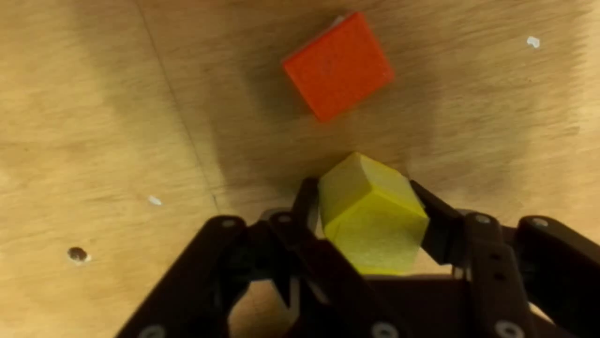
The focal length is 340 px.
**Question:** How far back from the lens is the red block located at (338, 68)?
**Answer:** 12.3 cm.

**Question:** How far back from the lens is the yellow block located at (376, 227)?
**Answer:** 12.8 cm.

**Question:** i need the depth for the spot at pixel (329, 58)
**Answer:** 12.2 cm.

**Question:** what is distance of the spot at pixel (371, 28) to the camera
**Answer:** 13.5 cm.

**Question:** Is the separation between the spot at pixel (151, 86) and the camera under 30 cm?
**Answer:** Yep.

